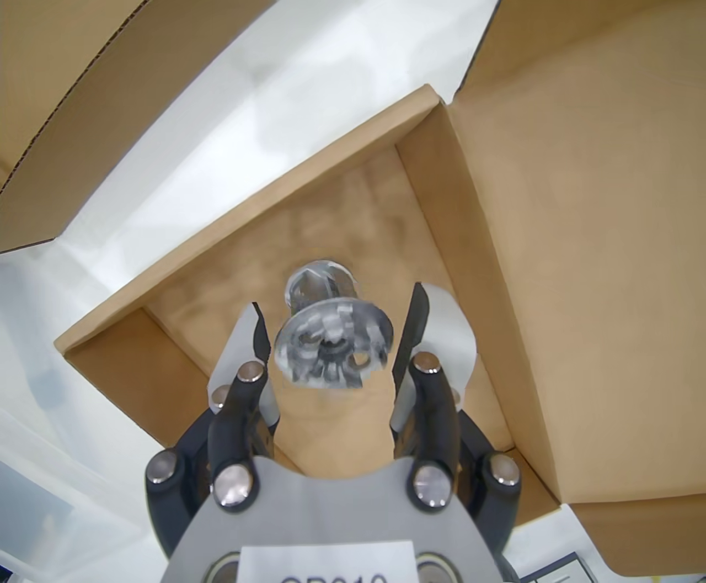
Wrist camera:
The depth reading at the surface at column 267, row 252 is 18 centimetres.
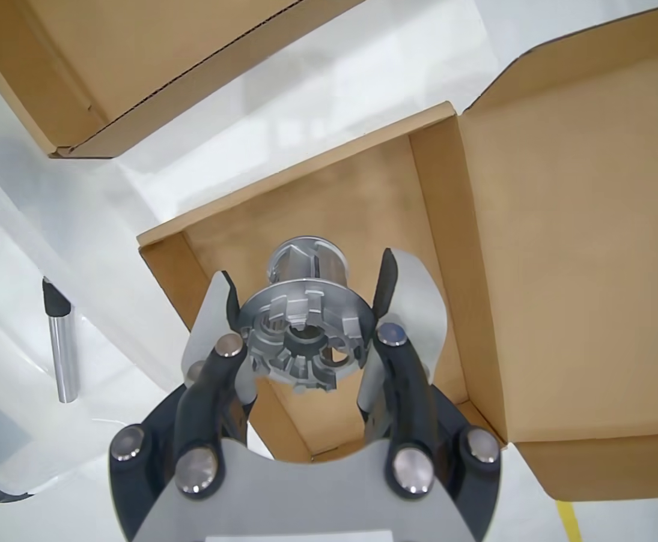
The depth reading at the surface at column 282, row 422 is 30 centimetres.
